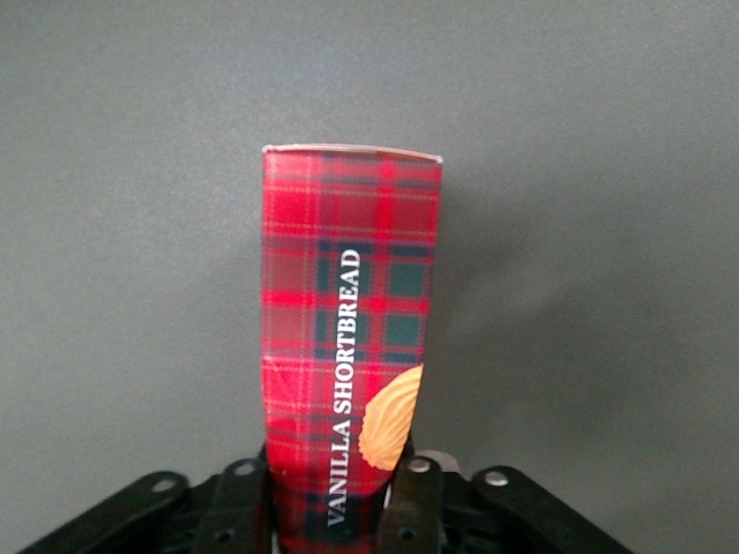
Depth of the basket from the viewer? Not found
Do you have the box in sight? Yes
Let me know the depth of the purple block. Can't see any purple block
